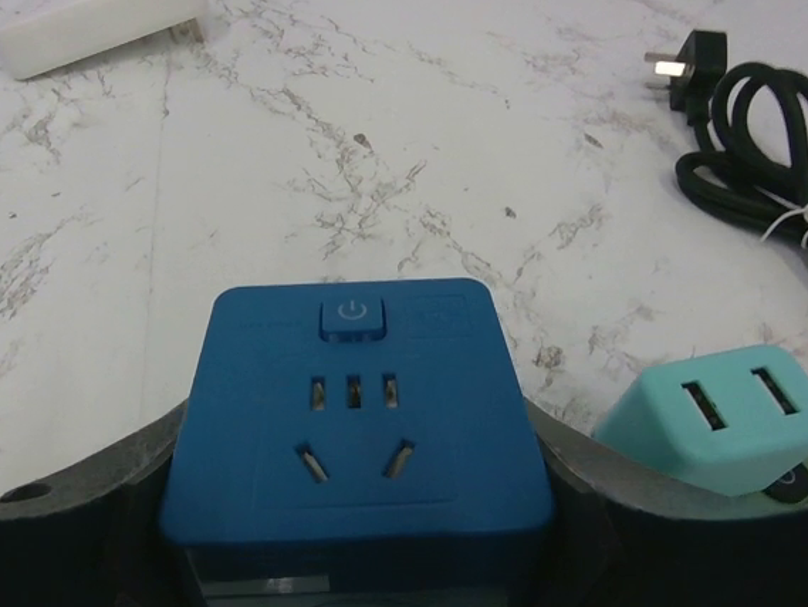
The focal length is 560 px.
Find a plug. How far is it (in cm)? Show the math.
Location: (358, 455)
Opposite edges: (172, 462), (543, 462)
Span in pixels = 543 - 172 = 371 px
True span ~ 5.9 cm
Distance from the camera = focal length * true span / span in pixels = 560 * 5.9 / 371 = 8.9 cm
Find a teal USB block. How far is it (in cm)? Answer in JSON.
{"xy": [724, 421], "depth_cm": 12.4}
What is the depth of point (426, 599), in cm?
9.0
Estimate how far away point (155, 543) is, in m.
0.08
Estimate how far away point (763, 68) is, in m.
0.26
